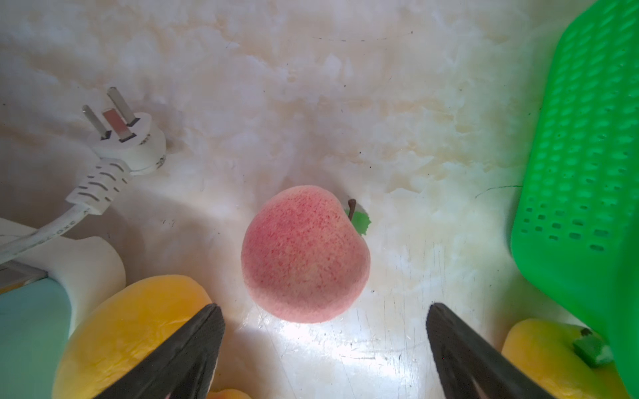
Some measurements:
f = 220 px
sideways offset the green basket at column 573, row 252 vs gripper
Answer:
Right 13.6 cm
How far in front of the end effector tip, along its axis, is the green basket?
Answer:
3.1 cm
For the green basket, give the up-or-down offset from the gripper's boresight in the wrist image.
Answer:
Up 0.6 cm
